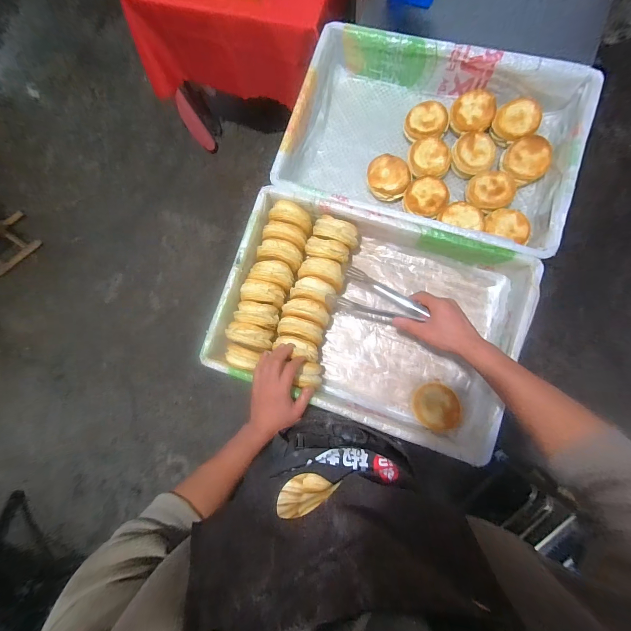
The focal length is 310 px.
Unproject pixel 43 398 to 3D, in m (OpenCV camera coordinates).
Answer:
(-1.539, 0.467, 1.766)

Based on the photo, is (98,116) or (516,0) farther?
(98,116)

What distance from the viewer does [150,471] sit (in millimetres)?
1651

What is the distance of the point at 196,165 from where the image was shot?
1.770 m

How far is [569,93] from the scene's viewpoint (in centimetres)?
69.1

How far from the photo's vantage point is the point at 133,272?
1684mm

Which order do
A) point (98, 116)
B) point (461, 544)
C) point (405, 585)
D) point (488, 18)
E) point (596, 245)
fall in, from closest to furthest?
point (405, 585)
point (461, 544)
point (488, 18)
point (596, 245)
point (98, 116)

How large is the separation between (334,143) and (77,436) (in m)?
1.992

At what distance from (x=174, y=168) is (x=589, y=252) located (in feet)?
7.741

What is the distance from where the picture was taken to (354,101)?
816mm

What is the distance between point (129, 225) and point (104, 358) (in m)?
0.741

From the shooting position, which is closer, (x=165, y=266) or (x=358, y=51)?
(x=358, y=51)

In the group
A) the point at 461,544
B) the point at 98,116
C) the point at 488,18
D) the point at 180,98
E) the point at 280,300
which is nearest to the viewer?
the point at 461,544

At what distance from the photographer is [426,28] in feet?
2.780

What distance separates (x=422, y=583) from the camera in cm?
22.9

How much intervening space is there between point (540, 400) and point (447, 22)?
970mm

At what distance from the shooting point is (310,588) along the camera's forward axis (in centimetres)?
22.6

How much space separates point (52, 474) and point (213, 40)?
7.148 feet

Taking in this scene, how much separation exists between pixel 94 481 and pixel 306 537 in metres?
1.919

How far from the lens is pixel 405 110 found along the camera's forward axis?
2.581 feet

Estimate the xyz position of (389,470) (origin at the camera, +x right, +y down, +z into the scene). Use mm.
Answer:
(94, 198, 400)

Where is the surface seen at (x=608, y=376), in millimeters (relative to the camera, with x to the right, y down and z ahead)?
(1423, 297, 1521)
